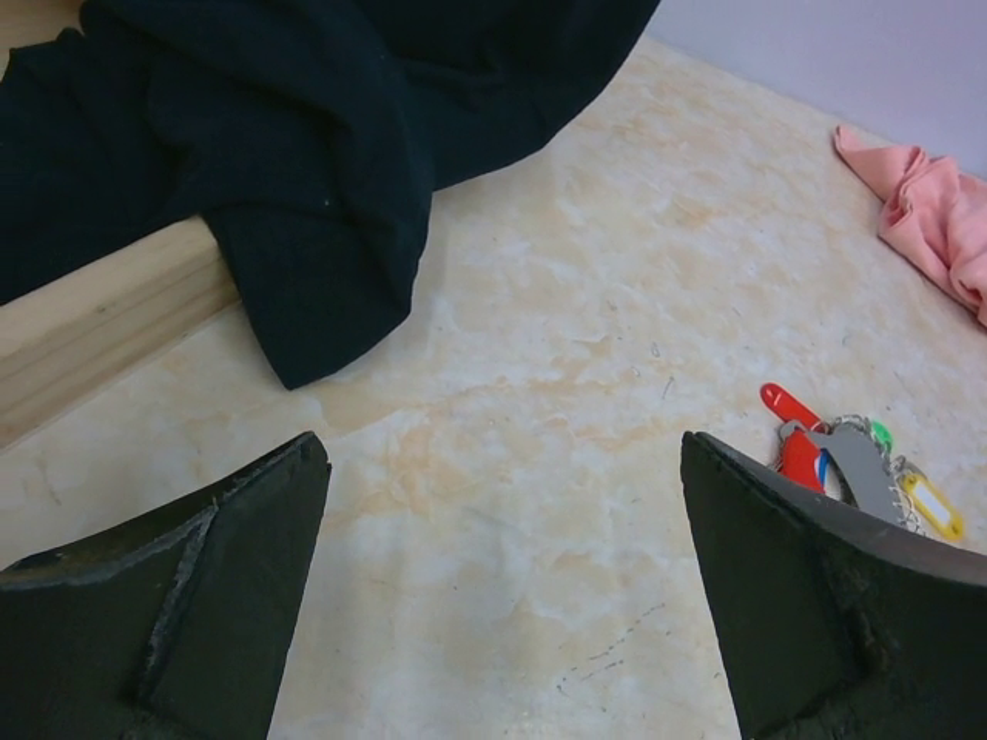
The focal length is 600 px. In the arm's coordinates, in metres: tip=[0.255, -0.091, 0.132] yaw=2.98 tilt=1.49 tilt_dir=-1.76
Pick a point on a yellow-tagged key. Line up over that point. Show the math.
Yellow-tagged key: pixel (927, 497)
Going straight down, the gripper lands at: (396, 579)
Error right in the picture ≈ 0.344 m
Error up in the picture ≈ 0.092 m
Picture right, in the arm's axes = (cos(yaw), sin(yaw)) = (cos(2.98), sin(2.98)) = (-0.987, 0.161)
Picture up, in the arm's axes = (-sin(yaw), cos(yaw)) = (-0.161, -0.987)
Move = error right × picture right + error up × picture up = 0.344 × (-0.987, 0.161) + 0.092 × (-0.161, -0.987) = (-0.354, -0.035) m
Goal = tip + move = (0.255, -0.091) + (-0.354, -0.035) = (-0.099, -0.126) m
Length of the move = √((-0.354)² + (-0.035)²) = 0.356 m
Lined up before moving (within 0.02 m)? 0.356 ≥ 0.02, so no
